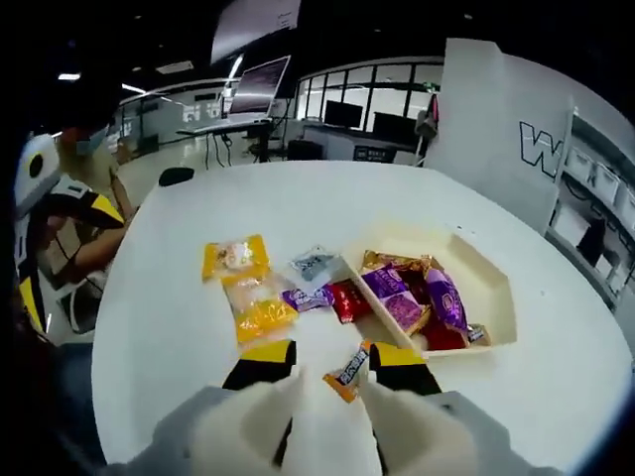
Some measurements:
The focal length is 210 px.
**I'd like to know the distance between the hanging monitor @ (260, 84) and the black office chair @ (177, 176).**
0.452 m

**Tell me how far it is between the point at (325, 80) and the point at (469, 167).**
4.286 m

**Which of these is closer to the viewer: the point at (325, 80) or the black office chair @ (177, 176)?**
the black office chair @ (177, 176)

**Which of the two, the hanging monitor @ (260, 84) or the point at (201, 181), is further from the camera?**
the hanging monitor @ (260, 84)

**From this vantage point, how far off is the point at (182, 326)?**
0.136 m

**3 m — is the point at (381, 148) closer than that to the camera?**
yes

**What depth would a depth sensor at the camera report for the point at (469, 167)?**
1.821 m

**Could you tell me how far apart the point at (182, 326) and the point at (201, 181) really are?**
0.387 m

